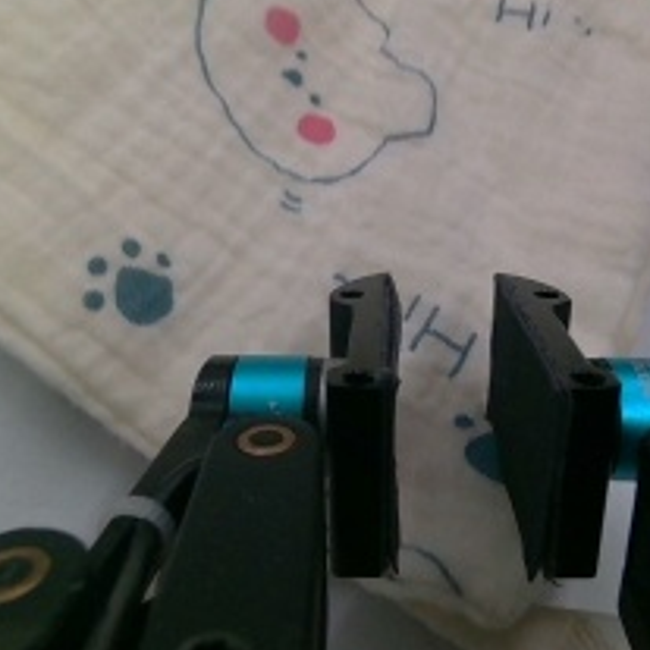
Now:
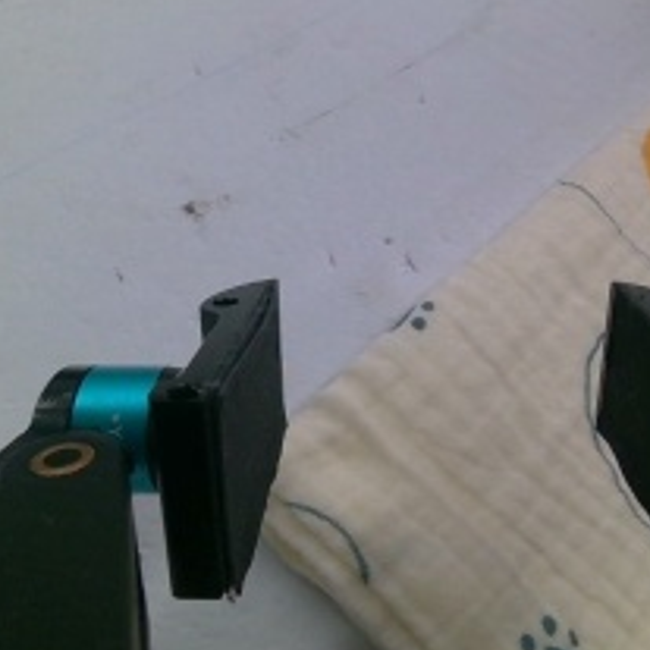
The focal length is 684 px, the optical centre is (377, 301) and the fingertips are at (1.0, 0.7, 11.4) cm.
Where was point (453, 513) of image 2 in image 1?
[14, 140]
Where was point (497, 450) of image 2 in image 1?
[81, 81]
